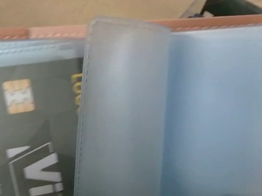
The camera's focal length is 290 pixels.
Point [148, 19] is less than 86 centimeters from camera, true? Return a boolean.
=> true
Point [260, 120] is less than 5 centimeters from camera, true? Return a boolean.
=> false
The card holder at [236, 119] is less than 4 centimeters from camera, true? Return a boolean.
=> false
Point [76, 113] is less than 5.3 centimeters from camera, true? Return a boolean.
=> false
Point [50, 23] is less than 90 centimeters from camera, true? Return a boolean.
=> true
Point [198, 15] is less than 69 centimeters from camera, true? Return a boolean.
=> true
